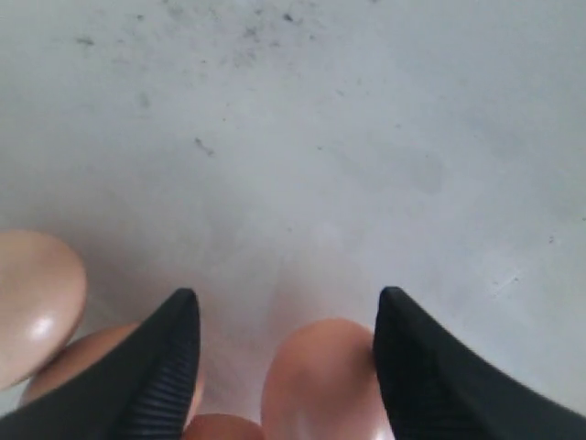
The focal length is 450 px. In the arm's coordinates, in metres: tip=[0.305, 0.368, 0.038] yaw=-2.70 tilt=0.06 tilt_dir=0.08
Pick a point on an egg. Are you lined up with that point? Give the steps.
Egg: pixel (27, 251)
Going straight down, the gripper lands at: (294, 263)
Error right in the image: about -0.072 m
Error up in the image: about 0.014 m
Image right, in the arm's axes = (cos(yaw), sin(yaw)) = (cos(-2.70), sin(-2.70)) = (-0.904, -0.427)
Image up, in the arm's axes = (-sin(yaw), cos(yaw)) = (0.427, -0.904)
Move = error right * image right + error up * image up = -0.072 * (-0.904, -0.427) + 0.014 * (0.427, -0.904) = (0.071, 0.018) m
New position = tip + move = (0.305, 0.368) + (0.071, 0.018) = (0.376, 0.386) m
Distance to move = sqrt(0.071^2 + 0.018^2) = 0.073 m
Lined up (within 0.02 m)? 0.073 >= 0.02, so no
